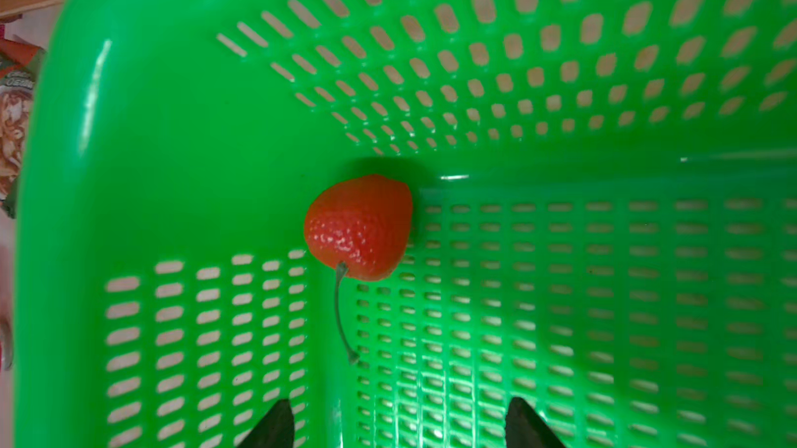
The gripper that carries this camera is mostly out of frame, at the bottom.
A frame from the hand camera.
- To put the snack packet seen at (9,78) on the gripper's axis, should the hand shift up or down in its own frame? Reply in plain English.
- In the end effector's frame, pointing straight at the snack packet seen at (9,78) requires the gripper to move up.
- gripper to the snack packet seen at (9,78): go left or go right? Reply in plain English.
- To reach the snack packet seen at (9,78), the hand has to go left.
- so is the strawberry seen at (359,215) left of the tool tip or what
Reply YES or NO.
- YES
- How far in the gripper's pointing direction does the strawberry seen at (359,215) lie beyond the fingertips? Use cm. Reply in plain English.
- Projected onto the approach axis, the distance from the fingertips to the strawberry seen at (359,215) comes to 4.3 centimeters.
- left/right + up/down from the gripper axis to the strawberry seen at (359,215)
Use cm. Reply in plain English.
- The alignment correction needed for the strawberry seen at (359,215) in the gripper's own frame is 1.3 centimeters to the left and 4.2 centimeters up.
